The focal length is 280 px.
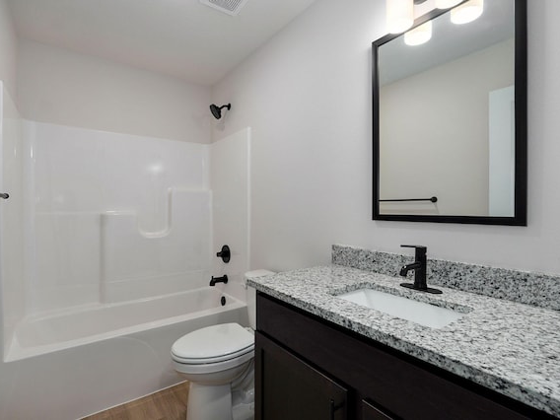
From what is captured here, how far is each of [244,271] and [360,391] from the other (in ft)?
5.45

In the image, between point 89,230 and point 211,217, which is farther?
point 211,217

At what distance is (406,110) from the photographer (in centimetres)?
125

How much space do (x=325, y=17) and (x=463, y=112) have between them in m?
0.99

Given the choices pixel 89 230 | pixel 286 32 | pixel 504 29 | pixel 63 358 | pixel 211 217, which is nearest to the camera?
pixel 504 29

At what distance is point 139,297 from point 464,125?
2567mm

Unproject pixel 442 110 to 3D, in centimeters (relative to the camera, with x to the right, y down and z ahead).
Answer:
(64, -39, 114)

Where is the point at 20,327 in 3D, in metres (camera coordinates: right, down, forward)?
(-1.73, 0.78, 1.84)

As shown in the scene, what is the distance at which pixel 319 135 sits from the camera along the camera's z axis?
1629 mm

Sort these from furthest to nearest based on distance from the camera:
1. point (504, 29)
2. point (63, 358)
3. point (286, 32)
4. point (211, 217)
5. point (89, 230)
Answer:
point (211, 217) → point (89, 230) → point (286, 32) → point (63, 358) → point (504, 29)

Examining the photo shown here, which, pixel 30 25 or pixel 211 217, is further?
pixel 211 217

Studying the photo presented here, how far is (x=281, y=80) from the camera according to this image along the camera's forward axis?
193cm

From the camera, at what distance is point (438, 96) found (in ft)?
3.78

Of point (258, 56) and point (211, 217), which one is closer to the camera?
point (258, 56)

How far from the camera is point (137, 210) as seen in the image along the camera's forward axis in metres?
2.45

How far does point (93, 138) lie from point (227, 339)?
191 cm

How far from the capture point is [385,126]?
4.28ft

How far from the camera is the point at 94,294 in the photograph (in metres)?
2.26

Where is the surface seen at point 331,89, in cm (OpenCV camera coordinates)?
(28, -66, 156)

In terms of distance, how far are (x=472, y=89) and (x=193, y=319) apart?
6.66 ft

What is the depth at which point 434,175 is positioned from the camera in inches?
45.9

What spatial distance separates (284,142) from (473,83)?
108cm

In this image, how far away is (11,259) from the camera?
1.69 m
